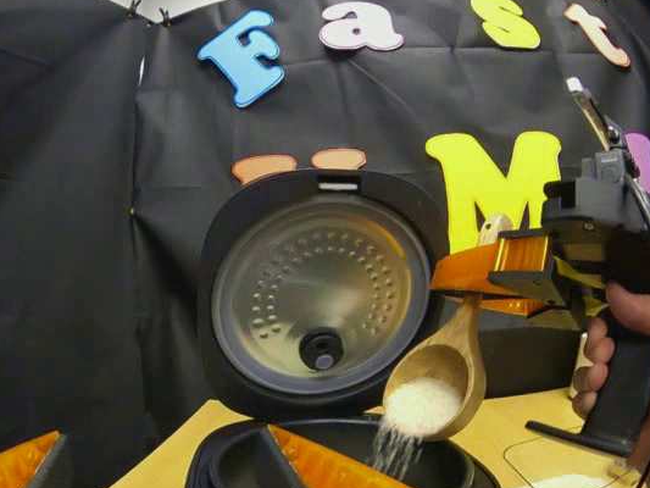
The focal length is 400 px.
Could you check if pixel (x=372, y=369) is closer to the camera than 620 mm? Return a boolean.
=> true
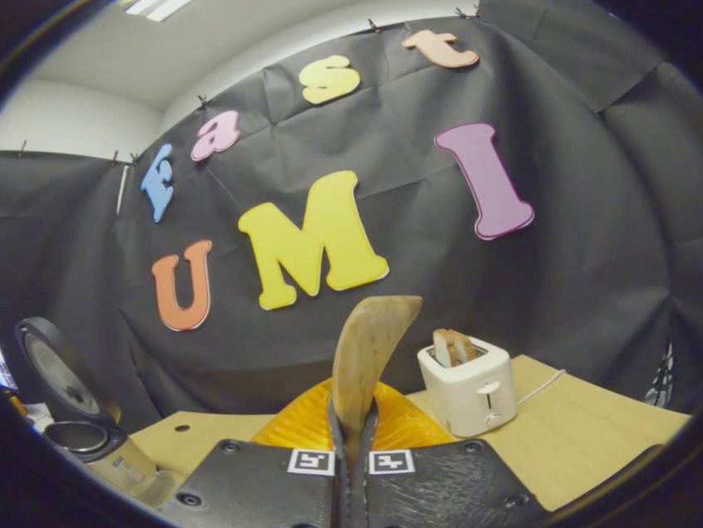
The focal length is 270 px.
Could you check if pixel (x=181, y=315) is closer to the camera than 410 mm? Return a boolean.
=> false
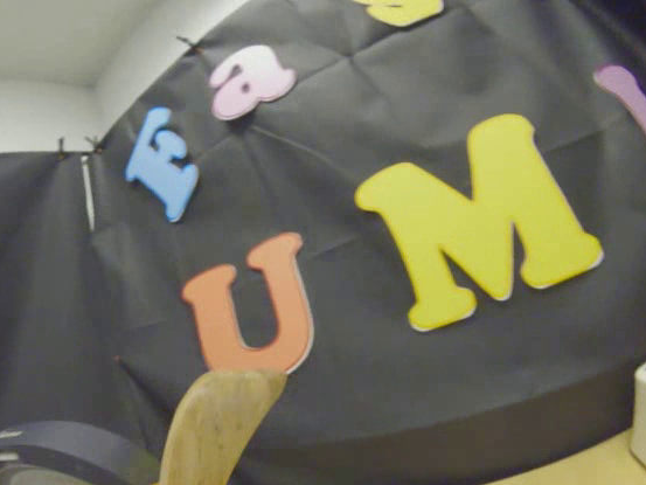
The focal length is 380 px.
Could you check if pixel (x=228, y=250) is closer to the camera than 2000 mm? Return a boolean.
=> true
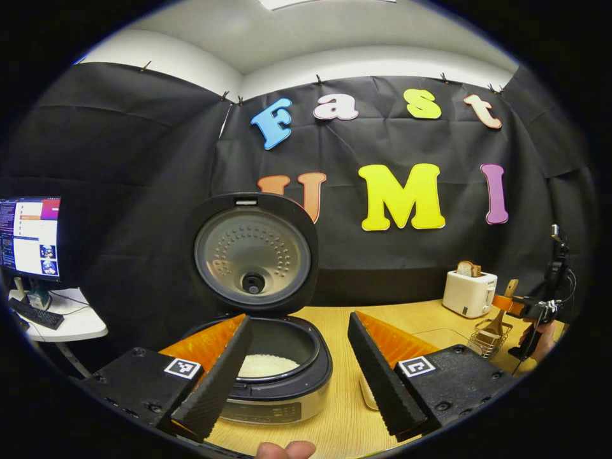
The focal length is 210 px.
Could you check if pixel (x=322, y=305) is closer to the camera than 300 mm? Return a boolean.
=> false
